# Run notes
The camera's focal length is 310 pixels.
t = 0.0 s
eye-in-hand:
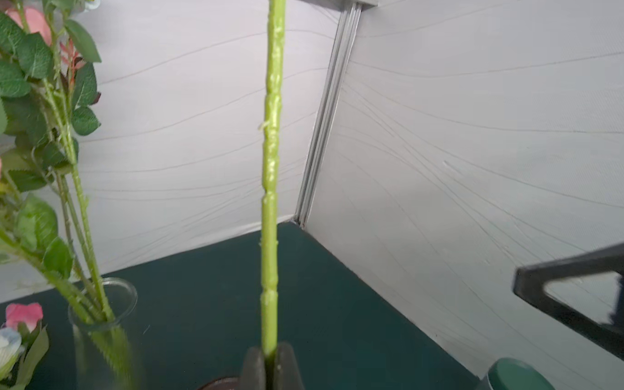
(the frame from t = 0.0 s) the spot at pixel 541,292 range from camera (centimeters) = 17.3
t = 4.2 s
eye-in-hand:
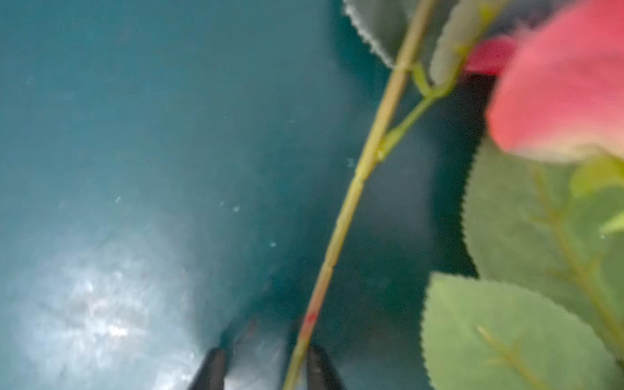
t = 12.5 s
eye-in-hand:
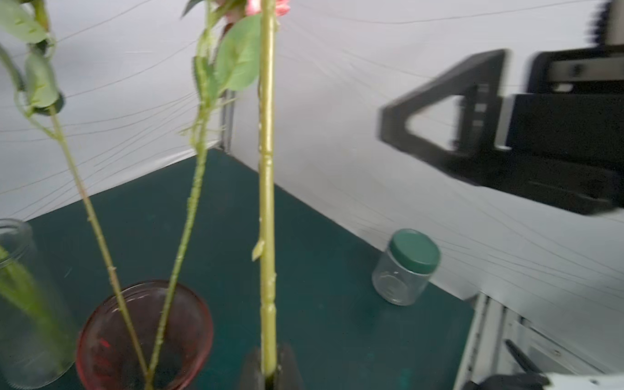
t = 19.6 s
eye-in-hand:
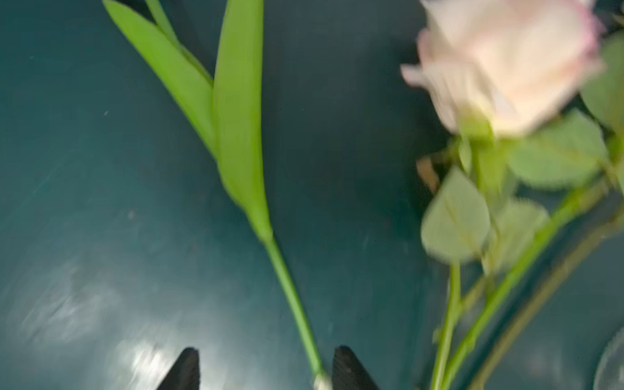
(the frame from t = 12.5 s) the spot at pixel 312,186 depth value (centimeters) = 78.4
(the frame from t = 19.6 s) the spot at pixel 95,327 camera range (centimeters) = 12.9
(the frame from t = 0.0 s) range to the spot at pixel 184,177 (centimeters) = 61.3
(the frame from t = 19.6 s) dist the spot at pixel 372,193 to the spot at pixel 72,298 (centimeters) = 15.1
